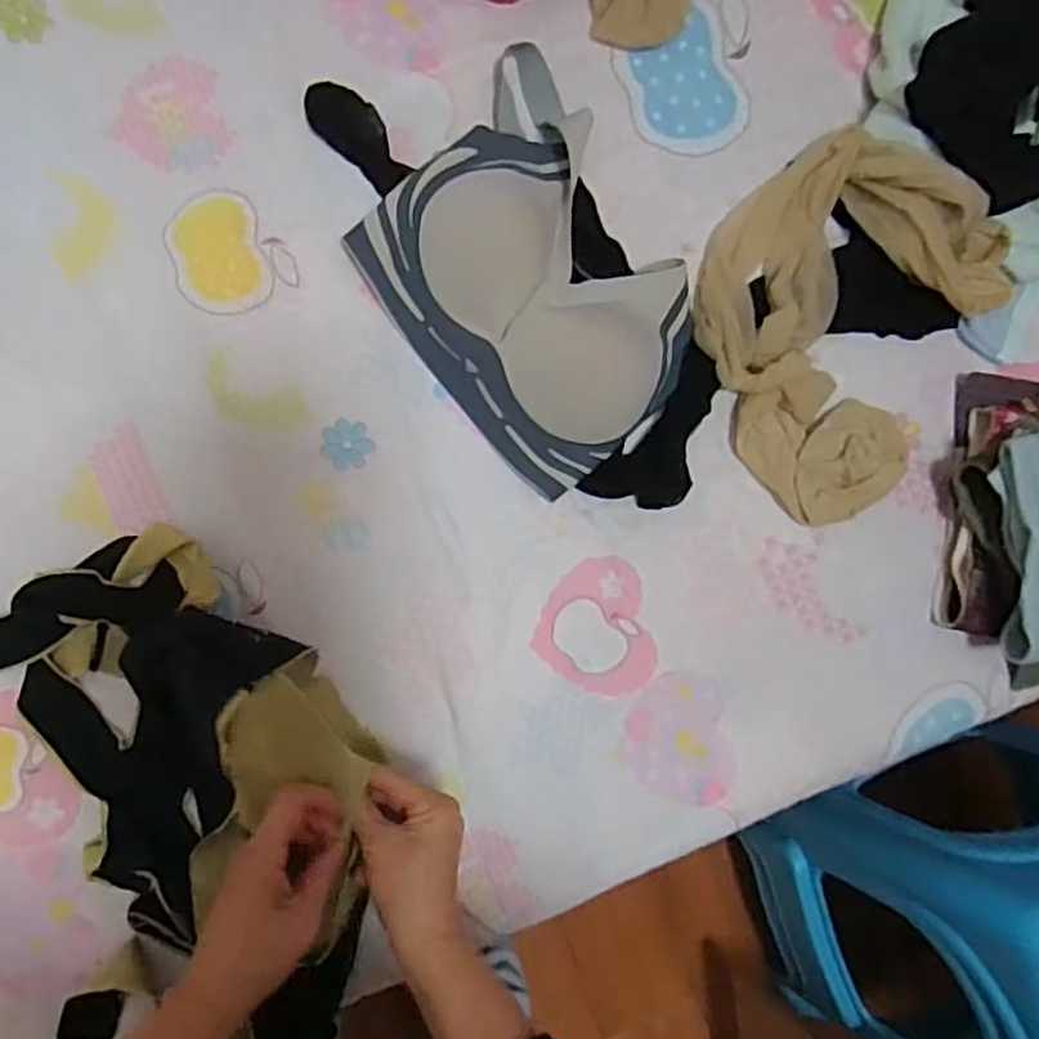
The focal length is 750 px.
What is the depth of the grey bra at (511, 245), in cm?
56.2
